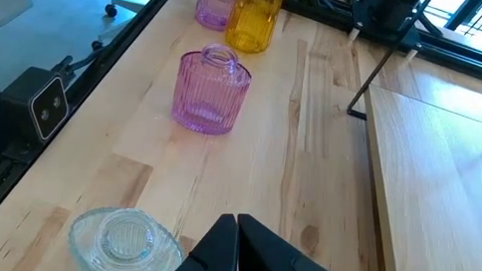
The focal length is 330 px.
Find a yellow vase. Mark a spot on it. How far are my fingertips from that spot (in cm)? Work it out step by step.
Where the fingertips would meet: pixel (238, 228), depth ≈ 10.9 cm
Yellow vase: pixel (248, 13), depth ≈ 43.2 cm
Ahead = object depth - fingertip depth = 43.2 - 10.9 = 32.3 cm
Right of the fingertips ≈ 4.5 cm
Down from the fingertips ≈ -23.2 cm
Distance = sqrt(ahead^2 + right^2 + down^2) = sqrt(32.3^2 + 4.5^2 + (-23.2)^2) = 40.0 cm
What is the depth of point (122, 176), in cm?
29.0
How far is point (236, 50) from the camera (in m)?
0.459
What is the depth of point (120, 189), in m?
0.281
